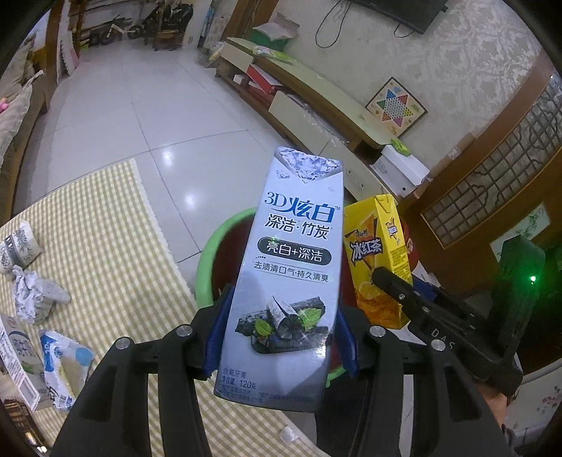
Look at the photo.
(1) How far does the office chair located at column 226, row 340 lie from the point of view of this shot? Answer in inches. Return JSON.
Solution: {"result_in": null}
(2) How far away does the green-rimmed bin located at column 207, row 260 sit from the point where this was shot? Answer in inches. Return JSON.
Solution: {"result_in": 8.5}
